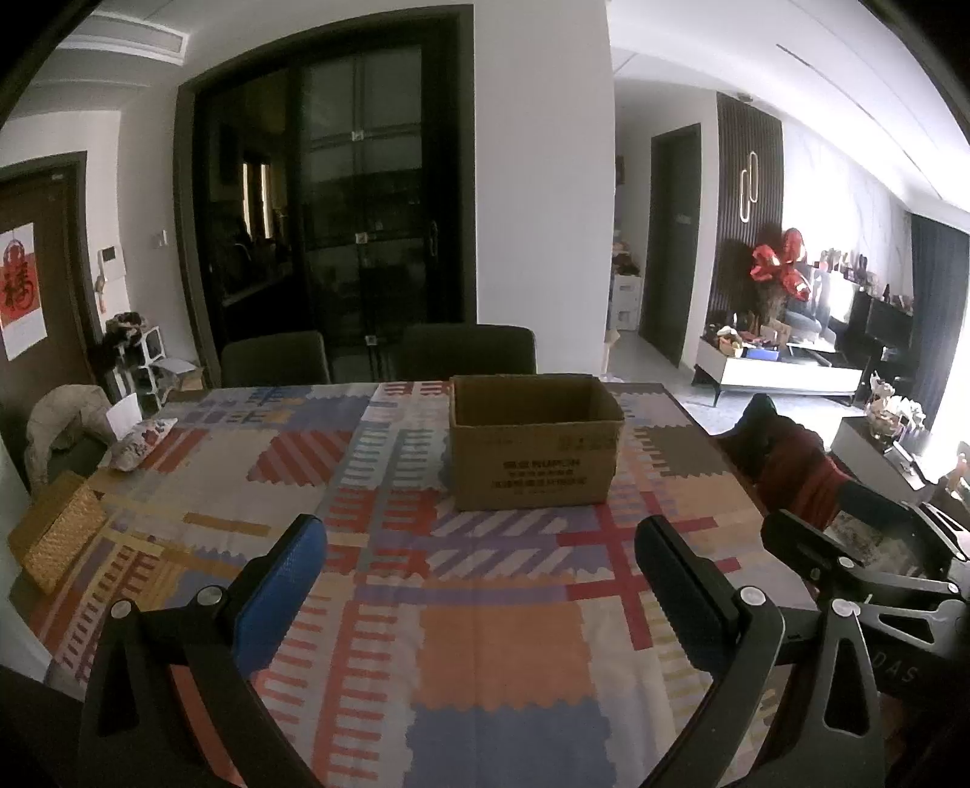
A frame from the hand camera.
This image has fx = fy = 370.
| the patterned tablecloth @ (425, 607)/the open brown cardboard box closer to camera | the patterned tablecloth |
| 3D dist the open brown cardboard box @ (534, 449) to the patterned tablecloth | 23.9 cm |
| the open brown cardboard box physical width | 22.1 cm |
